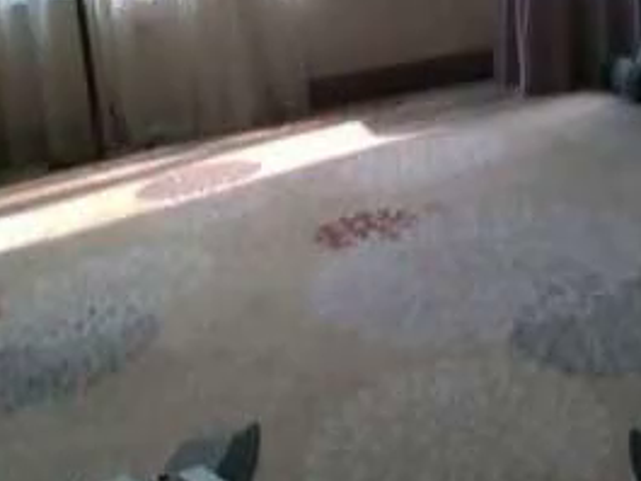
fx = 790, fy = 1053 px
- what is distance of pixel <468, 433> to the camera
Use meters.
- 0.82 m
- what is distance of pixel <569, 61> to the camera
Use meters.
- 2.42 m
- what is distance of pixel <458, 114> to the camera
Use meters.
- 2.32 m
- what is distance of pixel <310, 51> to the camera
Use meters.
- 2.92 m
- what is distance of pixel <380, 27> to the camera
Use meters.
- 2.89 m
